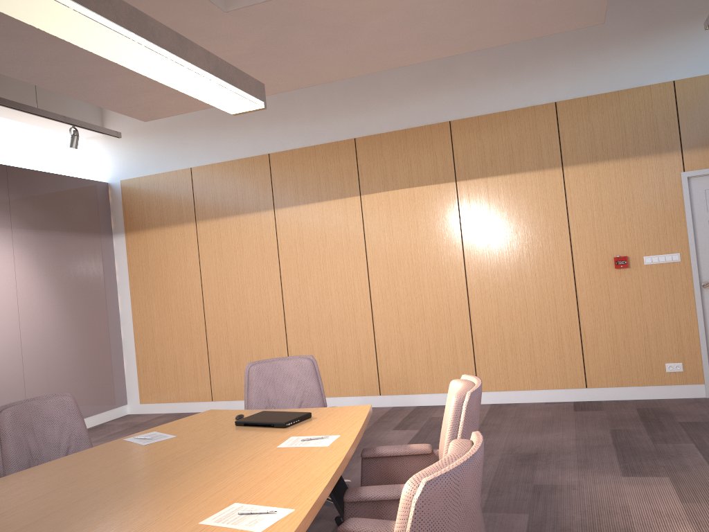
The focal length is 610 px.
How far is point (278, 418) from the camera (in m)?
3.098
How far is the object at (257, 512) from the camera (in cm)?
183.4
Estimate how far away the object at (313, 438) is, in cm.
265.9
